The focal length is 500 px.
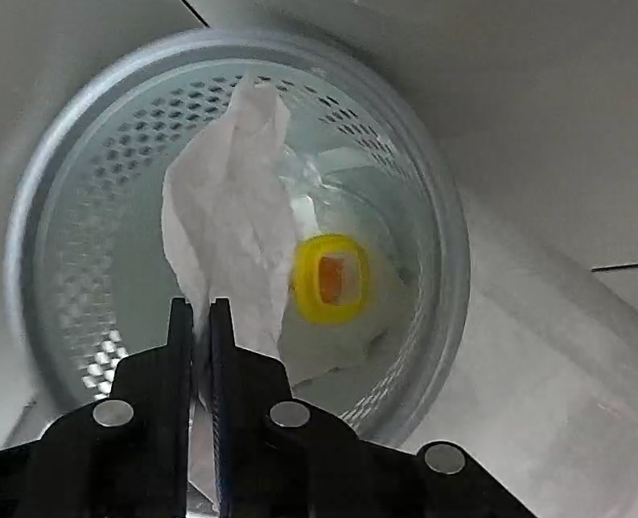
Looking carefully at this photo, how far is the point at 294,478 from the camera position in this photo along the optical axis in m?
0.075

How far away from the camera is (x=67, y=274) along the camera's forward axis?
0.309 metres

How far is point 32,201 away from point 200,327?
223 millimetres

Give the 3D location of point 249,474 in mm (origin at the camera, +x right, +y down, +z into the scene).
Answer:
(-10, 35, 75)

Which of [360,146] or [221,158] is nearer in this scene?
[221,158]

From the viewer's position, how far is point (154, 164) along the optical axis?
1.137ft

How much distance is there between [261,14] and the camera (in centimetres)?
27.0

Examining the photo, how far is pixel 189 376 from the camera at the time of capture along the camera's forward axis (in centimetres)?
9.5

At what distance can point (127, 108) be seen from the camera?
0.963ft

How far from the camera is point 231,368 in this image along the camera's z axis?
0.314 ft

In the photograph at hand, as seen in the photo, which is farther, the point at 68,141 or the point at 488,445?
the point at 488,445

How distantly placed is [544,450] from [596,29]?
43.5 cm

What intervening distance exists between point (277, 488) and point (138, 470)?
0.023 metres

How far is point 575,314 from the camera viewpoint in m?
0.422

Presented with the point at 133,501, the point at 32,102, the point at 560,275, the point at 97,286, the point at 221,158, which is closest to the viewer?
the point at 133,501

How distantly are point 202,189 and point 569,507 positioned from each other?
0.513 m

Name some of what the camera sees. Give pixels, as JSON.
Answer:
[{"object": "crumpled white tissue", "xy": [234, 203]}]

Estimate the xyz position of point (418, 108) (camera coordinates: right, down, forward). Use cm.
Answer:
(6.2, -8.6, 28.1)
